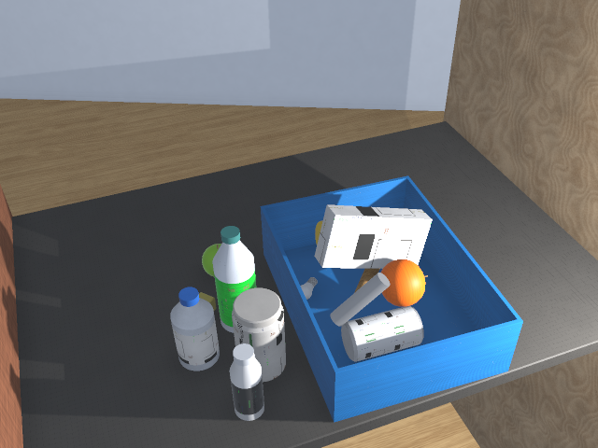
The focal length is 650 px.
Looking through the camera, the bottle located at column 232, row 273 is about 1027 mm away.
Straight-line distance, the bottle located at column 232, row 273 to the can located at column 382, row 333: 259 mm.
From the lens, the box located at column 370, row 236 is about 1068 mm away.
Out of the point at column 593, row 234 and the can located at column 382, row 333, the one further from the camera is the point at column 593, row 234.
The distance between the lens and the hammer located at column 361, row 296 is 1014 mm.
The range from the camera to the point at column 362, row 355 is 1029 mm.
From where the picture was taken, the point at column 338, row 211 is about 1042 mm away.
